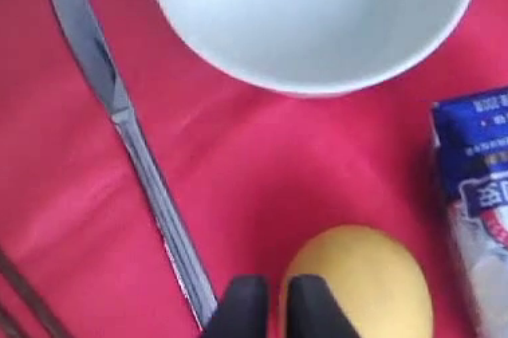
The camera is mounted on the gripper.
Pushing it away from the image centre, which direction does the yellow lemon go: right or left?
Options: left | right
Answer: right
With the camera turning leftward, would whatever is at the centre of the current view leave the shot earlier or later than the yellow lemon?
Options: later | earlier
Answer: later
